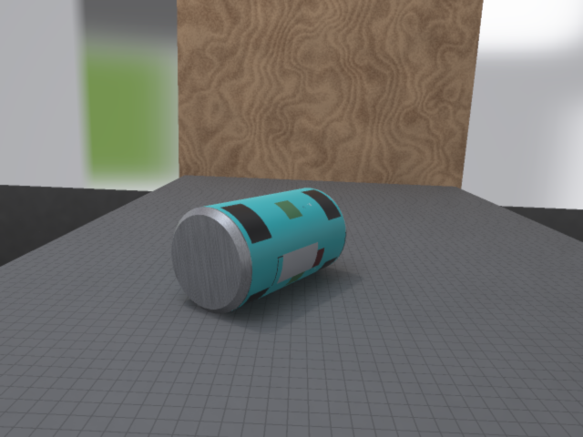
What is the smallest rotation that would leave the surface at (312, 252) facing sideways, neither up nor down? About 5 deg
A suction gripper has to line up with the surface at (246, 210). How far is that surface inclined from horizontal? About 22 deg
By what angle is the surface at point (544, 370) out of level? About 0 deg
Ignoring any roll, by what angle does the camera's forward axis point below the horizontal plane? About 12 deg
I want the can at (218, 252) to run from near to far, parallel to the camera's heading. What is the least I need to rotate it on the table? About 34 deg
